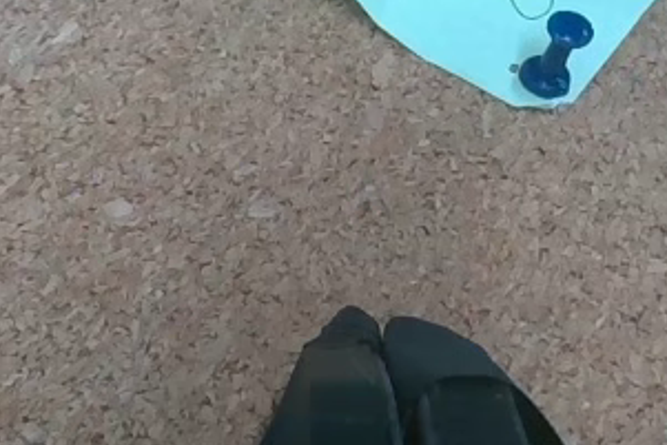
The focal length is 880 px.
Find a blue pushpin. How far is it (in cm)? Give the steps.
Position in the image: (544, 74)
Endpoints: (537, 96), (573, 13)
Size in the image = sqrt((573 - 537)^2 + (96 - 13)^2) = 90 px
Real size: about 1.3 cm
Depth = focal length * real size / size in the image = 880 * 1.3 / 90 = 12.7 cm
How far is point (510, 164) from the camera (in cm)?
12.5
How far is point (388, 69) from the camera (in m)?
0.13
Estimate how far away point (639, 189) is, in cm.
12.4
